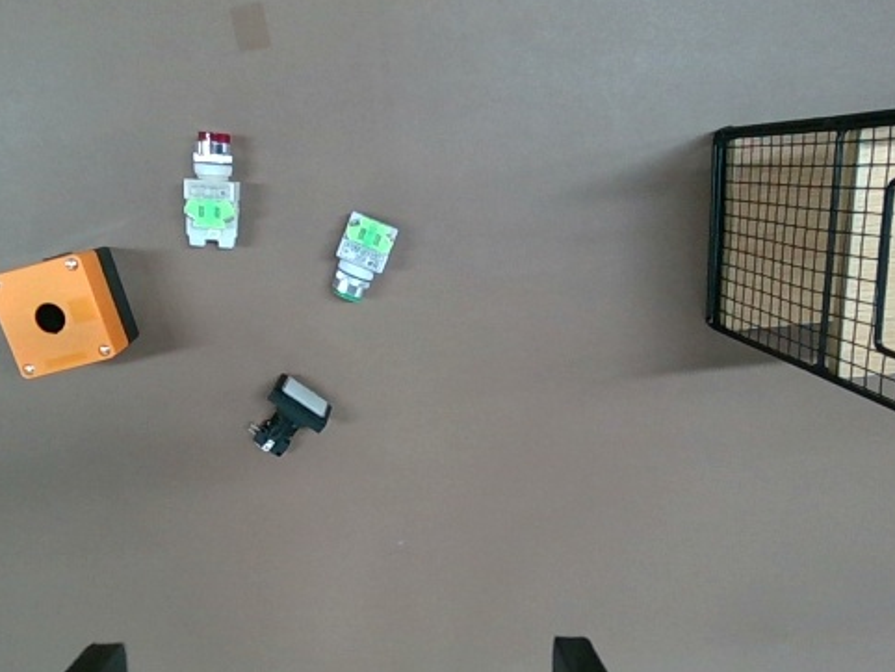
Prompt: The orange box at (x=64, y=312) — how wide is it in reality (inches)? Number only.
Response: 3.5

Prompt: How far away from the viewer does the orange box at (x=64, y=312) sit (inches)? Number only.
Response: 20.2

